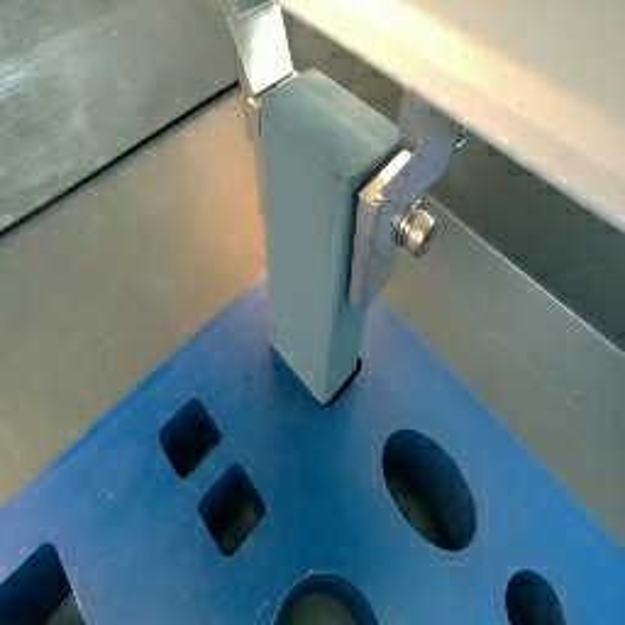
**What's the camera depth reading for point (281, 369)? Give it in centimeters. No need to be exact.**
19

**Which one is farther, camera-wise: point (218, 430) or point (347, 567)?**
point (218, 430)

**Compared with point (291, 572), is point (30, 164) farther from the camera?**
Yes

